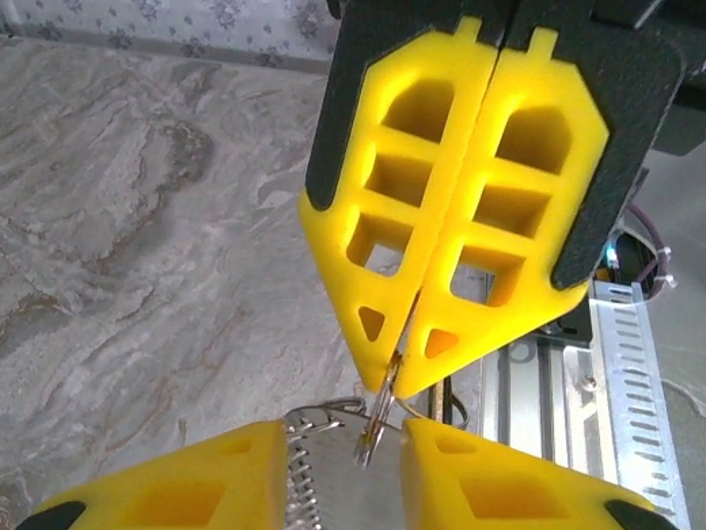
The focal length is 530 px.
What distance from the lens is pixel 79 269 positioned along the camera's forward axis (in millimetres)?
445

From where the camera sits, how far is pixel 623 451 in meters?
0.364

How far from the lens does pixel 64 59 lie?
66.8cm

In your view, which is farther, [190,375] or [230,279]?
[230,279]

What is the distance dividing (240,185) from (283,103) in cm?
14.9

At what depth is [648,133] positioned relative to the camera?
8.0cm

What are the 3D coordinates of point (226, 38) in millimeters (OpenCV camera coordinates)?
(-180, -320, 737)

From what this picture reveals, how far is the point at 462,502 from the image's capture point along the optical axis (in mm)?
66

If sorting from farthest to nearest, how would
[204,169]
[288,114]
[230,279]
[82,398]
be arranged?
[288,114] > [204,169] > [230,279] > [82,398]

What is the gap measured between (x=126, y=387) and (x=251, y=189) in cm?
22.4

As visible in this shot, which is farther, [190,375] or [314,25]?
[314,25]

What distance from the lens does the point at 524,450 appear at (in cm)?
36.2

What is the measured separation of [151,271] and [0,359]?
127 millimetres

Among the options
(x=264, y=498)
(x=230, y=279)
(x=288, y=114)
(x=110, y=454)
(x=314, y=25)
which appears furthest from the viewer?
(x=314, y=25)

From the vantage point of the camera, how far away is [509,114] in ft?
0.281

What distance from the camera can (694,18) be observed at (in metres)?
0.098

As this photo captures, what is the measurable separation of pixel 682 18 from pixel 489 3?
0.042 meters

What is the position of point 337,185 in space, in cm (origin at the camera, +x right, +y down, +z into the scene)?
(-0.3, -1.4, 9.2)

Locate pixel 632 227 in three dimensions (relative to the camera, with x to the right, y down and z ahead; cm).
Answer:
(25.8, -3.5, 49.9)

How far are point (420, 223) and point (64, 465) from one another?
348 millimetres

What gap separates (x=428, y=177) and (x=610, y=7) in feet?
0.120

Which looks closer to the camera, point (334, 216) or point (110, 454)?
point (334, 216)

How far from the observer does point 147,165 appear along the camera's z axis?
535mm
